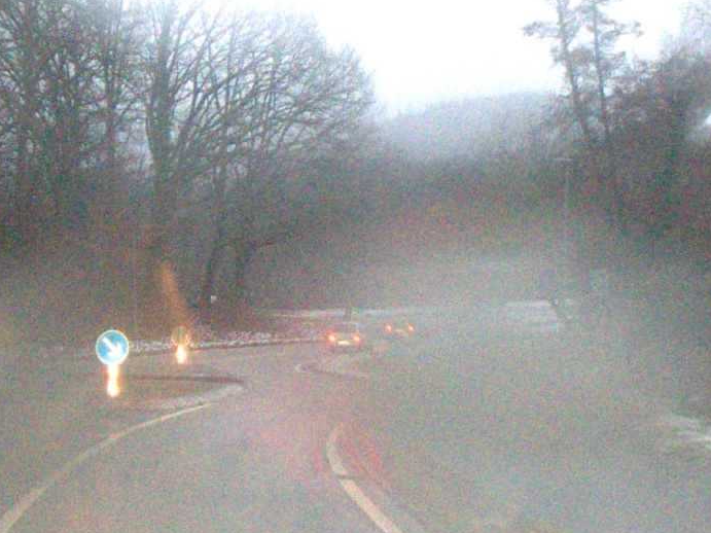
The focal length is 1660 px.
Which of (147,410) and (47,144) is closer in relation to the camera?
(147,410)

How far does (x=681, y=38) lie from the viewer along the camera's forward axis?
62.8 meters

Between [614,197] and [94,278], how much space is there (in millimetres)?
34099

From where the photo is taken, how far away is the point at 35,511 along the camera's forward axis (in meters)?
13.4

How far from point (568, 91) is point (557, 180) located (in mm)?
3096

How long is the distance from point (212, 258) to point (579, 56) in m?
30.4

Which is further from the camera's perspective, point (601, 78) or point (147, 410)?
point (601, 78)

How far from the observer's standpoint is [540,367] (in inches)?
1920

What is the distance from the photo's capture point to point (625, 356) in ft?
134

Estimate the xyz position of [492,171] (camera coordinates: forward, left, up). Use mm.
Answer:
(74526, -5998, 3975)

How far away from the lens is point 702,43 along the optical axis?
62.8 m

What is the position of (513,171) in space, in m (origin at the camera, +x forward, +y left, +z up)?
(74.21, -6.91, 3.96)

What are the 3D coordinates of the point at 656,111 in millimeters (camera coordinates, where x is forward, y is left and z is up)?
(59064, -10374, 5104)

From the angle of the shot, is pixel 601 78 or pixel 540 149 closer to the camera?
pixel 601 78

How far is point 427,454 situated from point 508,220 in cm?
5742

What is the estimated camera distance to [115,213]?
29.7 m

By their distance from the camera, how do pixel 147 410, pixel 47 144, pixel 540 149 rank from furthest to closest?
pixel 540 149 → pixel 47 144 → pixel 147 410

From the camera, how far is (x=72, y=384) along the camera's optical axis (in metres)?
29.6

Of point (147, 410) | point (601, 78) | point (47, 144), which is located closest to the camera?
point (147, 410)

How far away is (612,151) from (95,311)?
33240mm

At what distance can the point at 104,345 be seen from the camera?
2987 centimetres

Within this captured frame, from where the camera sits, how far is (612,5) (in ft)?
198

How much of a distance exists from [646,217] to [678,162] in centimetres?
511
